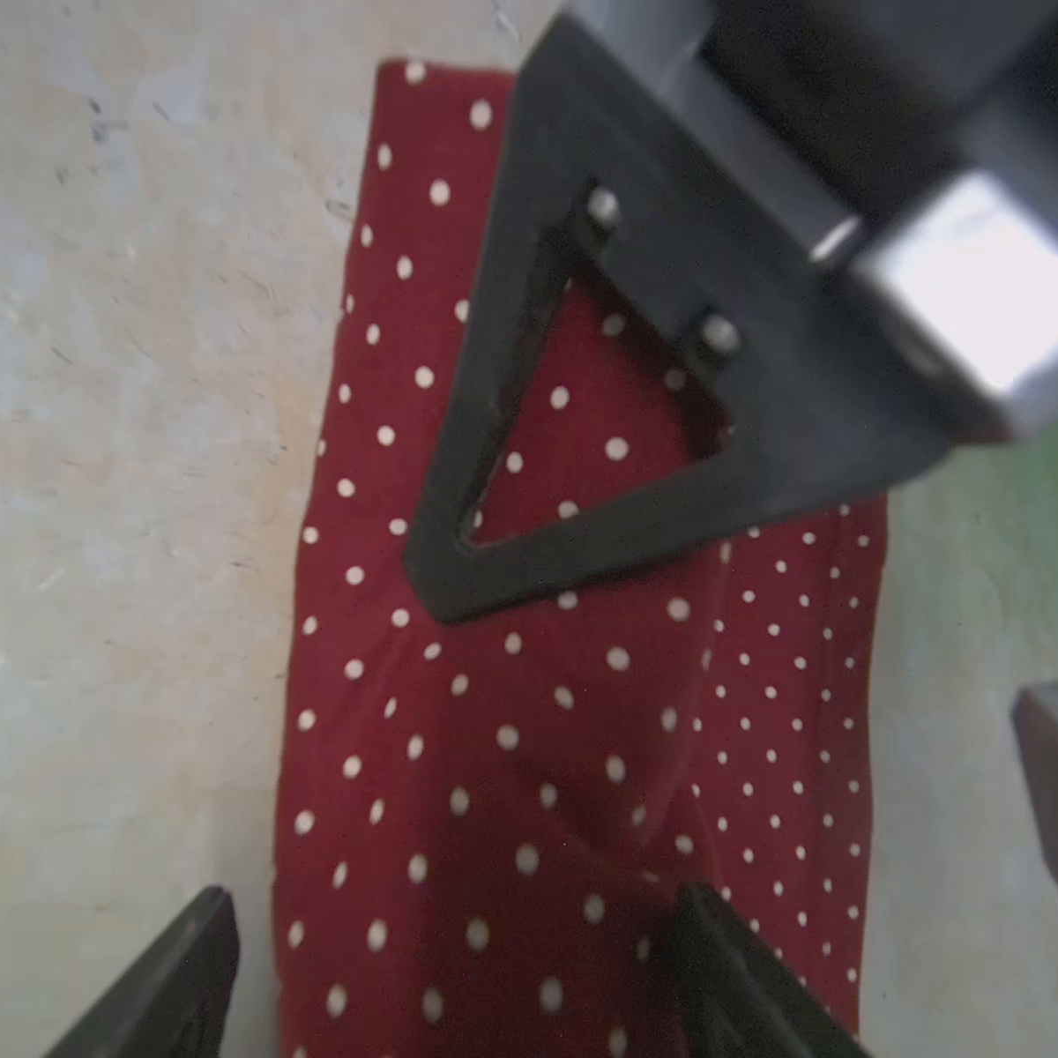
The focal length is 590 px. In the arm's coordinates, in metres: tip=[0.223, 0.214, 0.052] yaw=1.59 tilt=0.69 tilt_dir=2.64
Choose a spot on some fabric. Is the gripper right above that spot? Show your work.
Fabric: pixel (592, 747)
Going straight down, the gripper lands at: (469, 883)
Offset right in the image: about 0.018 m
Offset up in the image: about 0.020 m
Image right, in the arm's axes = (cos(yaw), sin(yaw)) = (cos(1.59), sin(1.59)) = (-0.019, 1.000)
Image up, in the arm's axes = (-sin(yaw), cos(yaw)) = (-1.000, -0.019)
Move = offset right * image right + offset up * image up = 0.018 * (-0.019, 1.000) + 0.020 * (-1.000, -0.019) = (-0.020, 0.018) m
Target = tip + move = (0.223, 0.214) + (-0.020, 0.018) = (0.203, 0.232) m
Length of the move = sqrt((-0.020)^2 + 0.018^2) = 0.027 m
Lined up (within 0.02 m)? 0.027 >= 0.02, so no
